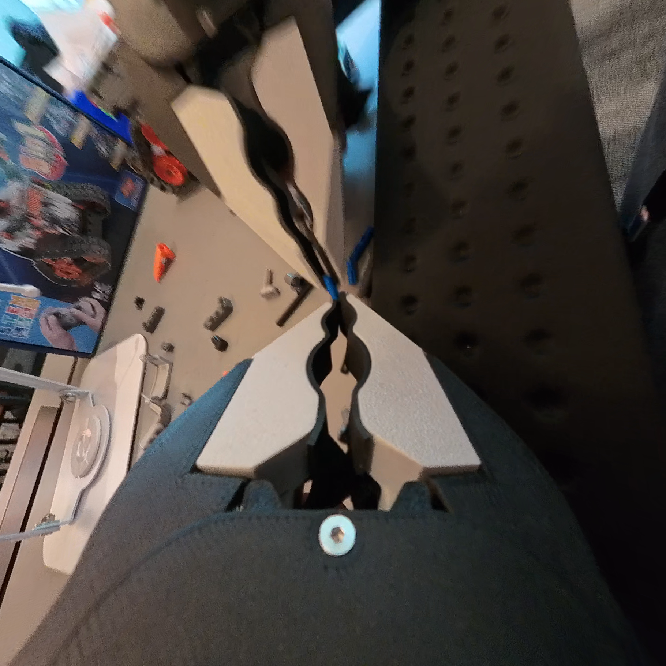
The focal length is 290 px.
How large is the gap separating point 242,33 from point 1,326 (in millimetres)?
421

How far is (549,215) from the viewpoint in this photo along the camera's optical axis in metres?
0.111

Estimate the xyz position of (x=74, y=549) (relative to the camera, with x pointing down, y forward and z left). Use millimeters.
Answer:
(208, 293, 249)

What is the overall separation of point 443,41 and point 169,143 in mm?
159

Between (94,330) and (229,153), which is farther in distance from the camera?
(94,330)

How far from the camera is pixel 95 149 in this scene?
412 mm

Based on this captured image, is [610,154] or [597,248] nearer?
[597,248]

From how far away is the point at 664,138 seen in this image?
0.110m

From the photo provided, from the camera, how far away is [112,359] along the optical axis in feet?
1.188

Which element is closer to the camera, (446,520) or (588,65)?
(446,520)

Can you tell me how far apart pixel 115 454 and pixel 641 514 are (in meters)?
0.375

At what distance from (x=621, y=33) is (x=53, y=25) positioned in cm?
132.5

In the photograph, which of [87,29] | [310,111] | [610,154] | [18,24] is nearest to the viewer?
[310,111]

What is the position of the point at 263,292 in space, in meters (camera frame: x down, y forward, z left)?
(-0.031, 0.221, 0.051)

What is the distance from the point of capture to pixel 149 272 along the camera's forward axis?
37.6 cm

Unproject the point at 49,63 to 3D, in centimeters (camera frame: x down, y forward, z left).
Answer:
(-224.3, 248.4, 234.1)

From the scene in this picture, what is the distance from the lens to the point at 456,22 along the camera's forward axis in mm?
161

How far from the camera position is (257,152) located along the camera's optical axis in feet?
0.465

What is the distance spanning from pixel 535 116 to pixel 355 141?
12.7 centimetres

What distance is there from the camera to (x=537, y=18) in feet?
0.439

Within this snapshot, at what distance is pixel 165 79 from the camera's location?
0.418 ft

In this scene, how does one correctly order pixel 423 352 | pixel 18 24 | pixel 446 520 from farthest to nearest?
pixel 18 24 > pixel 423 352 > pixel 446 520

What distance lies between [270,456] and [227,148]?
0.132 m
